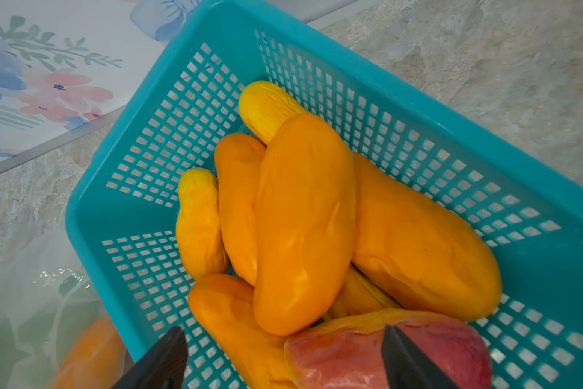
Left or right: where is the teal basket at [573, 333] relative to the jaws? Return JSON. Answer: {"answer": "right"}
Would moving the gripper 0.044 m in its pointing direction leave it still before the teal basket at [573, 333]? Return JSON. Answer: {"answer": false}
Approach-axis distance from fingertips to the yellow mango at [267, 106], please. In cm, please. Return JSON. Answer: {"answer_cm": 19.8}
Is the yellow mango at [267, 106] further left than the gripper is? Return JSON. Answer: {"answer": true}
